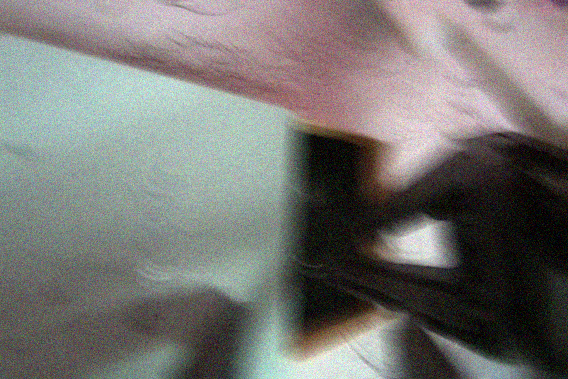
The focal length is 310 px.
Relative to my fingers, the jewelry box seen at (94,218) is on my left.
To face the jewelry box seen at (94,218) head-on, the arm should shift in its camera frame up.
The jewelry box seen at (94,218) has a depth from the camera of 7 cm.
